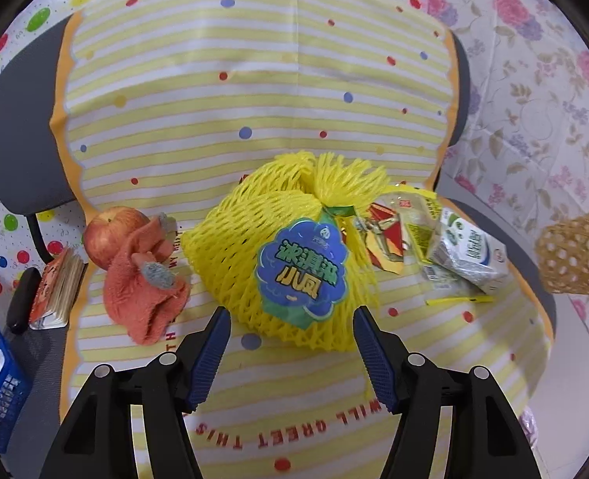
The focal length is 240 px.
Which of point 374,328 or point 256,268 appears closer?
point 374,328

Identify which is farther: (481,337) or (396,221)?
(396,221)

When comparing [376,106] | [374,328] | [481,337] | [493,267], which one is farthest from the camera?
[376,106]

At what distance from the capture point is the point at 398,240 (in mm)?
255

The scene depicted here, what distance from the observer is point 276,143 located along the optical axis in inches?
10.53

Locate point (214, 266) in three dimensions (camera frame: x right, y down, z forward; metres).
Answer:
(-0.062, 0.021, 0.177)

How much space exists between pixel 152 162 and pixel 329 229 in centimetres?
20.8

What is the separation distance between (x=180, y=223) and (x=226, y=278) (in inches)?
6.18

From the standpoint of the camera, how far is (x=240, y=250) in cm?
16.9

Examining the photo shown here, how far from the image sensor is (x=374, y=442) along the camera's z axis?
111 mm

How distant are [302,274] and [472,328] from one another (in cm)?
20.0

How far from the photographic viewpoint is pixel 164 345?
0.165 meters

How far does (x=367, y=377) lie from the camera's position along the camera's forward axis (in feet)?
0.490

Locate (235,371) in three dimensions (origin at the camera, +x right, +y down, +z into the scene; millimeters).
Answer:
(-42, 93, 149)

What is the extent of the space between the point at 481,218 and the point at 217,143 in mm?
437

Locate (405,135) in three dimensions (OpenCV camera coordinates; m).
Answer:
(0.169, -0.160, 0.316)

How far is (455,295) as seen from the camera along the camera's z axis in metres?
0.219

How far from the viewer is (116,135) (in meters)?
0.187

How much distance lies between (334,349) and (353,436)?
0.067m

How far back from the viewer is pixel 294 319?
0.135 m

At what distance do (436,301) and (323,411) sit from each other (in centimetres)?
15.9

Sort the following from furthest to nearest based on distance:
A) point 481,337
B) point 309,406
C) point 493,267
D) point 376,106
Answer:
point 376,106 > point 493,267 > point 481,337 > point 309,406

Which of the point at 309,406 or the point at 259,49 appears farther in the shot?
the point at 259,49
